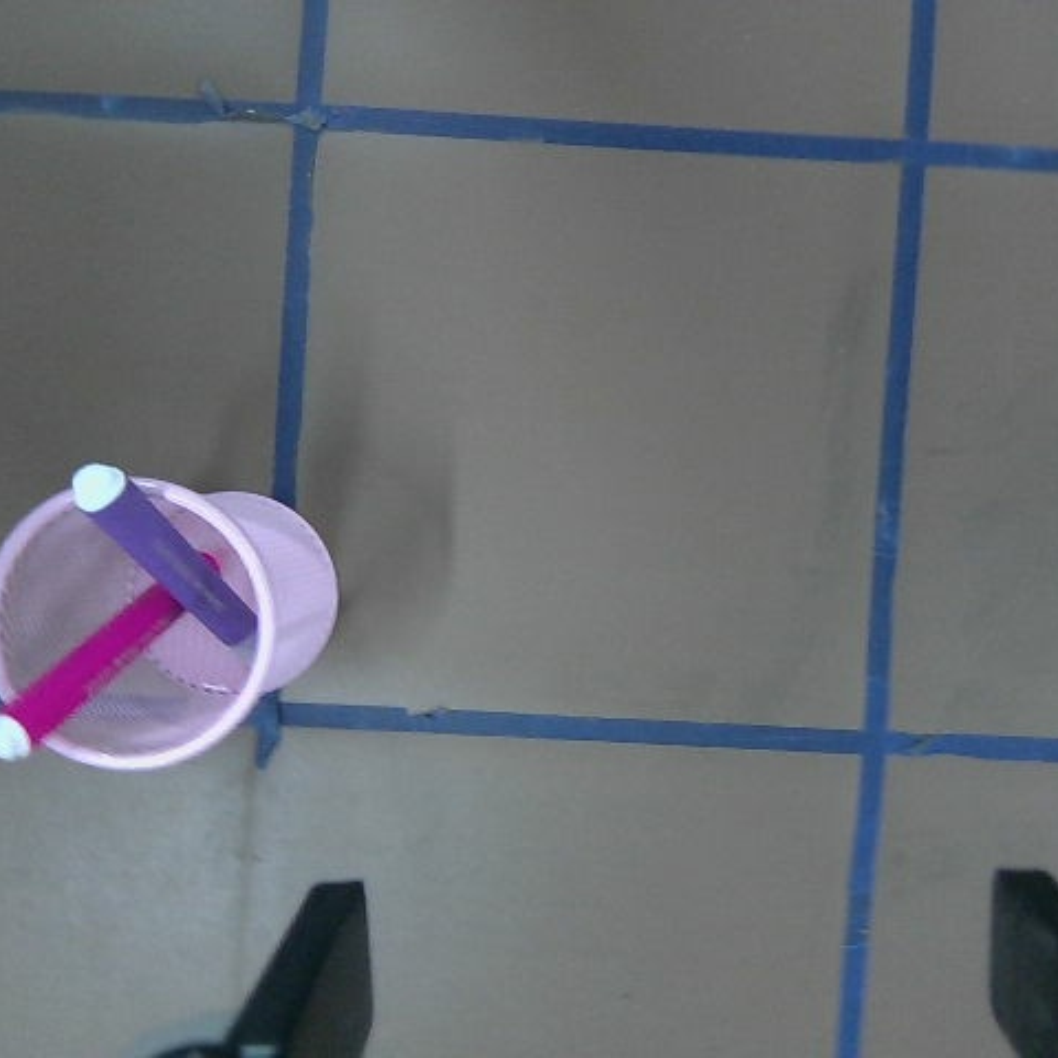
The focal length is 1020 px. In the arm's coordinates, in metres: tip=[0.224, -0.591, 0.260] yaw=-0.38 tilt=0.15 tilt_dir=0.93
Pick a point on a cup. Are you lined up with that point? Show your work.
Cup: pixel (303, 611)
Where the gripper would land: (609, 699)
Offset right in the picture ≈ -0.108 m
Offset up in the picture ≈ 0.041 m
Picture right, in the arm's axes = (cos(yaw), sin(yaw)) = (cos(-0.38), sin(-0.38)) = (0.929, -0.371)
Picture up, in the arm's axes = (-sin(yaw), cos(yaw)) = (0.371, 0.929)
Move = offset right · picture right + offset up · picture up = -0.108 · (0.929, -0.371) + 0.041 · (0.371, 0.929) = (-0.085, 0.078) m
New position = tip + move = (0.224, -0.591) + (-0.085, 0.078) = (0.139, -0.513) m
Length of the move = √((-0.085)² + 0.078²) = 0.115 m
Lined up (within 0.02 m)? 0.115 ≥ 0.02, so no
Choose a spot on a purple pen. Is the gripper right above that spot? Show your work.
Purple pen: pixel (177, 563)
Where the gripper would land: (609, 699)
Offset right in the picture ≈ -0.138 m
Offset up in the picture ≈ 0.058 m
Picture right, in the arm's axes = (cos(yaw), sin(yaw)) = (cos(-0.38), sin(-0.38)) = (0.929, -0.371)
Picture up, in the arm's axes = (-sin(yaw), cos(yaw)) = (0.371, 0.929)
Move = offset right · picture right + offset up · picture up = -0.138 · (0.929, -0.371) + 0.058 · (0.371, 0.929) = (-0.107, 0.105) m
New position = tip + move = (0.224, -0.591) + (-0.107, 0.105) = (0.117, -0.486) m
Length of the move = √((-0.107)² + 0.105²) = 0.150 m
Lined up (within 0.02 m)? 0.150 ≥ 0.02, so no
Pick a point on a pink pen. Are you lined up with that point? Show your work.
Pink pen: pixel (93, 677)
Where the gripper would land: (609, 699)
Offset right in the picture ≈ -0.164 m
Offset up in the picture ≈ 0.022 m
Picture right, in the arm's axes = (cos(yaw), sin(yaw)) = (cos(-0.38), sin(-0.38)) = (0.929, -0.371)
Picture up, in the arm's axes = (-sin(yaw), cos(yaw)) = (0.371, 0.929)
Move = offset right · picture right + offset up · picture up = -0.164 · (0.929, -0.371) + 0.022 · (0.371, 0.929) = (-0.144, 0.081) m
New position = tip + move = (0.224, -0.591) + (-0.144, 0.081) = (0.080, -0.510) m
Length of the move = √((-0.144)² + 0.081²) = 0.165 m
Lined up (within 0.02 m)? 0.165 ≥ 0.02, so no
